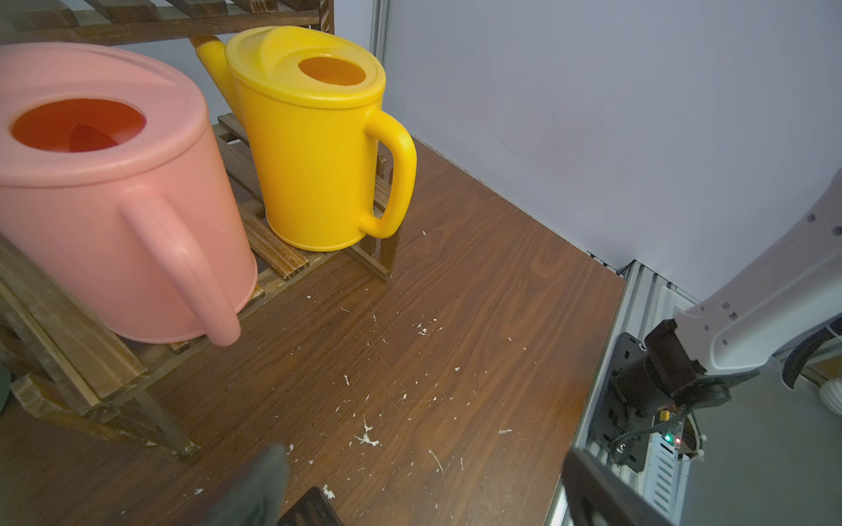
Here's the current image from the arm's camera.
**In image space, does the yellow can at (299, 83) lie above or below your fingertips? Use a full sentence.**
In the camera image, the yellow can at (299, 83) is above the fingertips.

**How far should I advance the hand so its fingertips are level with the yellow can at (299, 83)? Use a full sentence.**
The forward distance from the fingertips along the tool axis to the yellow can at (299, 83) is 15 cm.

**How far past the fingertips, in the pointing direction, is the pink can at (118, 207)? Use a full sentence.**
For the fingertips to be even with the pink can at (118, 207), the arm must advance 6 cm.

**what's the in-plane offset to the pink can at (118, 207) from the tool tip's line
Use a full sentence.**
Getting the TCP in line with the pink can at (118, 207) takes 12 cm to the left and 6 cm up.

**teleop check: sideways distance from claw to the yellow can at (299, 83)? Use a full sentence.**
To line the gripper up with the yellow can at (299, 83), it needs to move 7 cm to the left.

